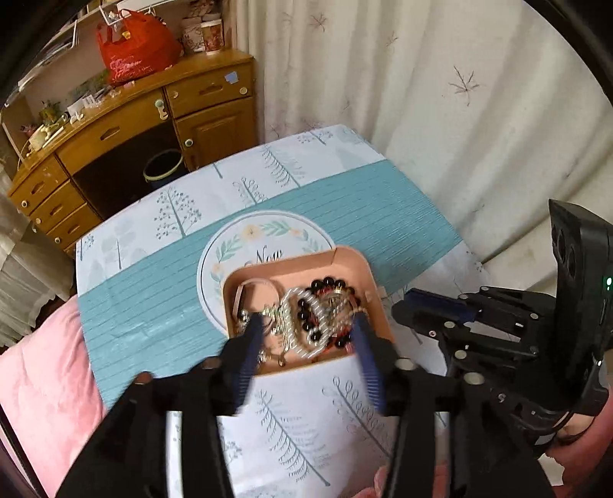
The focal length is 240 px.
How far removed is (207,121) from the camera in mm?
763

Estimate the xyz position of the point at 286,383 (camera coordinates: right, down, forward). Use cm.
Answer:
(-2.2, 14.7, 25.5)

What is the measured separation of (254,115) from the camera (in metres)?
0.86

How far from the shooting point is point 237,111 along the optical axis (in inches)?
31.44

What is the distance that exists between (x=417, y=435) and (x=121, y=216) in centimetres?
49.5

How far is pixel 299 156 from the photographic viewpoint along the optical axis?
42.9 cm

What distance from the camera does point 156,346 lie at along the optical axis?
25.6cm

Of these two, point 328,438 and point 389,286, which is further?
point 389,286

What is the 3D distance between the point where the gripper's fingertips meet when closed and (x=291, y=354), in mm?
162

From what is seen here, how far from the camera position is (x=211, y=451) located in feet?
0.13

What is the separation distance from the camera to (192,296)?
0.29 m

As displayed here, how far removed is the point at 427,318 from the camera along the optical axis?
0.14 m

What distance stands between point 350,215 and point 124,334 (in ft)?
1.30

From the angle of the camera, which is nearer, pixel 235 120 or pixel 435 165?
pixel 435 165

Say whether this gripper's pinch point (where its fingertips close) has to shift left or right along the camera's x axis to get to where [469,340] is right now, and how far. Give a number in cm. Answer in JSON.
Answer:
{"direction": "right", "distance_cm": 9.5}

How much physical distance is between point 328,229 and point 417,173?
0.23 metres

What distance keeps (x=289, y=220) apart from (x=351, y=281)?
0.432ft

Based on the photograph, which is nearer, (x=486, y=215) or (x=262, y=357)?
(x=262, y=357)

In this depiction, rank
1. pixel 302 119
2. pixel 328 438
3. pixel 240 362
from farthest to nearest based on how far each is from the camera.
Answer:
pixel 302 119, pixel 328 438, pixel 240 362

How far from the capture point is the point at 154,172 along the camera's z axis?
0.99 meters

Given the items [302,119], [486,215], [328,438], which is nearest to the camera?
[328,438]

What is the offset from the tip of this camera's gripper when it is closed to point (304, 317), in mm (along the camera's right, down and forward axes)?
(-1, 35, 150)

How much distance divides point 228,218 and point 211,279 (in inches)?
3.99

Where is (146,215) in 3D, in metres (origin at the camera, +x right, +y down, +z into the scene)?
(-0.281, -0.078, 0.345)

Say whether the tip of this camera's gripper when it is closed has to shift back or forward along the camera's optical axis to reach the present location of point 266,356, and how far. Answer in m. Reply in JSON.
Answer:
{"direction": "forward", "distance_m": 0.135}

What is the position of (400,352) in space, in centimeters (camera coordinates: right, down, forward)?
(12.7, 12.3, 27.9)
